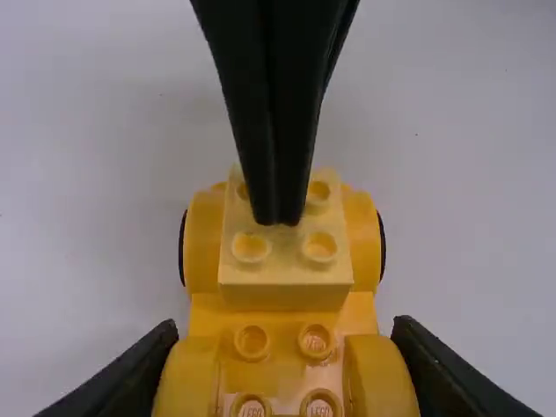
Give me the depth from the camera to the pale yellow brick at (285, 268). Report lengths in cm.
Estimated at 7.9 cm.
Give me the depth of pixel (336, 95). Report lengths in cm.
Estimated at 18.5 cm.
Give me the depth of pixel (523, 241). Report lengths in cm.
Estimated at 13.5 cm.
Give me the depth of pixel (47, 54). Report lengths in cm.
Estimated at 20.1 cm.
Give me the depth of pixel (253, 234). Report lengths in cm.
Estimated at 8.3 cm.
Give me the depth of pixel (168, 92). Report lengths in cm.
Estimated at 18.3 cm.
